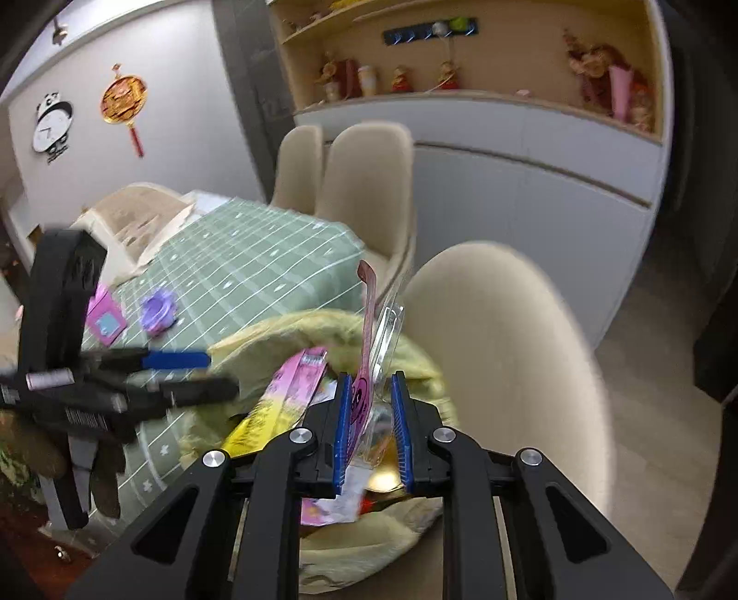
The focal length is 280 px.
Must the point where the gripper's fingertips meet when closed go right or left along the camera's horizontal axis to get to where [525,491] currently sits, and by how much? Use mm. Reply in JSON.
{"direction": "right", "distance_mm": 39}

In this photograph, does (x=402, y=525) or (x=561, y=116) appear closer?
(x=402, y=525)

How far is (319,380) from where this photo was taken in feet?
0.762

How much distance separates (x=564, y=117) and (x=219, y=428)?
0.983m

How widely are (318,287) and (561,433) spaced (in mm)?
342

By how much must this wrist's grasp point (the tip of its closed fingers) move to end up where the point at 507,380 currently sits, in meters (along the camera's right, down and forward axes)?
(0.082, 0.005, 0.024)

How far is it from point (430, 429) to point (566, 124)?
2.921 feet

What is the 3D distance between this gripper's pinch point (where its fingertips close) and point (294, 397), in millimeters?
108

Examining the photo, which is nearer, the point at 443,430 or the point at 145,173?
the point at 443,430

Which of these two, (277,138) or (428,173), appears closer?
(428,173)

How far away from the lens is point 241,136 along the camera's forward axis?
6.039ft

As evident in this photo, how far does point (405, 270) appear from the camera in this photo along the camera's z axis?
0.835 metres

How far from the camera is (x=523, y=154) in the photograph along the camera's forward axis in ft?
2.264

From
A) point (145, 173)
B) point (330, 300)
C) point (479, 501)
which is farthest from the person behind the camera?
point (145, 173)

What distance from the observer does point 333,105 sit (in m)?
1.115

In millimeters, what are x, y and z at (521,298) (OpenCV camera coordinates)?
(97, -8, 164)

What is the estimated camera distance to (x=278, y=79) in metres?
1.209

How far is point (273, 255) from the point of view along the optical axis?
462mm

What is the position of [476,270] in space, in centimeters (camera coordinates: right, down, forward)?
(8.4, -3.1, 21.2)

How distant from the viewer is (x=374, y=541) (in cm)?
13.8

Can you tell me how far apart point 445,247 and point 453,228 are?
108 millimetres

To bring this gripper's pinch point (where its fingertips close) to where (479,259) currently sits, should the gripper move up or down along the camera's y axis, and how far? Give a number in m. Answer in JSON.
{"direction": "up", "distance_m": 0.077}

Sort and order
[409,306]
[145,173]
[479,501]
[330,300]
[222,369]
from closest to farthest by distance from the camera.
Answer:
1. [479,501]
2. [222,369]
3. [409,306]
4. [330,300]
5. [145,173]

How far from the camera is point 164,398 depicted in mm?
106

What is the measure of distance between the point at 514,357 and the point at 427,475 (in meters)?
0.113

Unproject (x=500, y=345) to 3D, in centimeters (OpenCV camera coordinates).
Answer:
(8.4, 2.2, 16.9)

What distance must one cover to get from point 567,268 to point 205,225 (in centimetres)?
113.0
